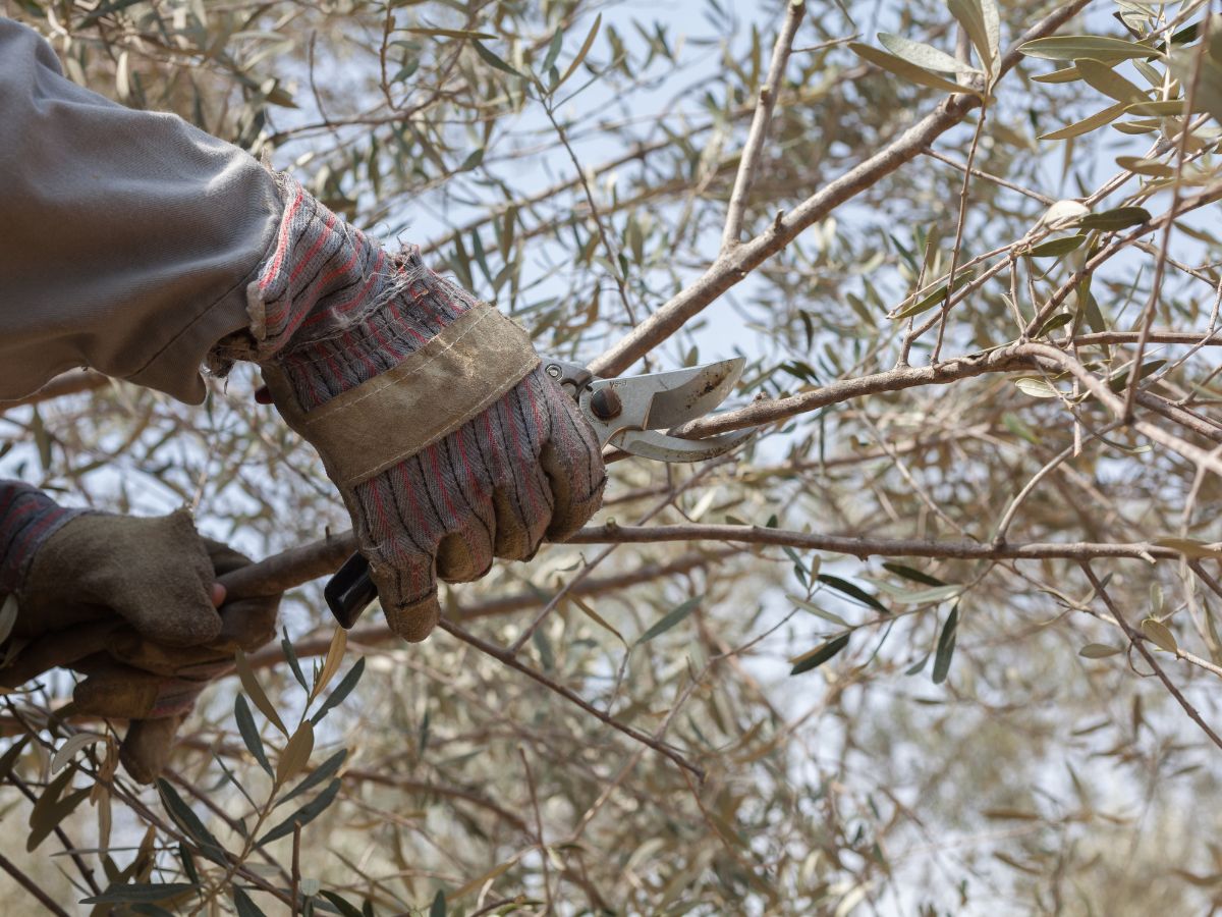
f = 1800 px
Between the spot at pixel <2, 499> and the work glove at <415, 410>, the one more in the foreground is the work glove at <415, 410>.
The pruning shears appear at a camera distance of 78.7 cm.
The spot at pixel <54, 540> appears at a camera distance of 84.2 cm.
The camera depth at the spot at pixel <501, 547> is 78.2 cm.
The spot at pixel <204, 251> appears at a camera distance of 73.4 cm.
